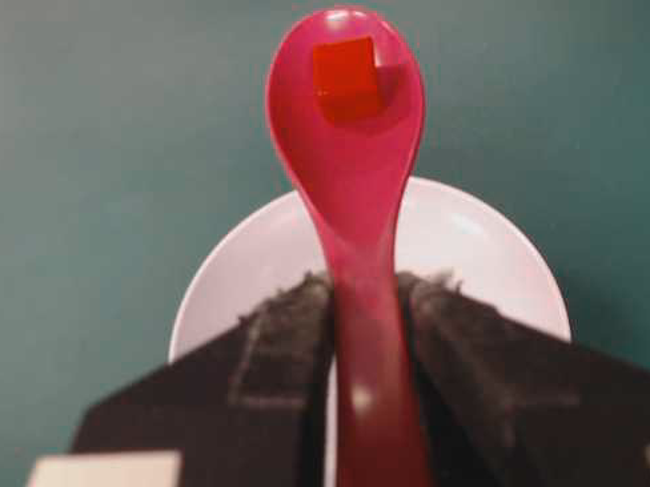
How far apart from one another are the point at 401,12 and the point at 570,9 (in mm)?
88

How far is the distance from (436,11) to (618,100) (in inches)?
4.31

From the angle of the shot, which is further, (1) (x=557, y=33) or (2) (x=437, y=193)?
(1) (x=557, y=33)

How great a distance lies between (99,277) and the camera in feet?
1.407

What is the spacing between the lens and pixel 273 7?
49.2 centimetres

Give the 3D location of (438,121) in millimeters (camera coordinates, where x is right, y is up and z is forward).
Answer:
(57, 61, 440)

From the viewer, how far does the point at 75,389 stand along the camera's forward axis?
402 mm

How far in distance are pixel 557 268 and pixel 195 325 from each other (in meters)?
0.164

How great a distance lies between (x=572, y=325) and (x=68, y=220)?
25.5 centimetres

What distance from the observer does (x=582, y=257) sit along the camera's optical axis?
39.1cm

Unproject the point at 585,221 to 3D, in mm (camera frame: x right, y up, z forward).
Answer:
(119, 10, 399)

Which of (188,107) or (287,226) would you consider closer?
(287,226)

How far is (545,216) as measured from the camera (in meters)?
0.404

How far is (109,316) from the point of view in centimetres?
41.7

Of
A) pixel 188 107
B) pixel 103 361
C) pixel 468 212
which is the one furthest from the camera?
pixel 188 107

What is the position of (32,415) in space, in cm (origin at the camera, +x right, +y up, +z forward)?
(-13.6, -8.0, 39.9)

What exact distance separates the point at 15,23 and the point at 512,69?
294 millimetres

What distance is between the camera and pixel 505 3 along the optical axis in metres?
0.465

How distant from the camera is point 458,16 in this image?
46.7 cm

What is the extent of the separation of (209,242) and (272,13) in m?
0.146

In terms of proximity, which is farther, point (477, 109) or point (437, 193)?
point (477, 109)

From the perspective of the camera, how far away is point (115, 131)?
0.471m

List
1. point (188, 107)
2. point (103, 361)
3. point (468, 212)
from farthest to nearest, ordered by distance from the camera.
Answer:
point (188, 107), point (103, 361), point (468, 212)
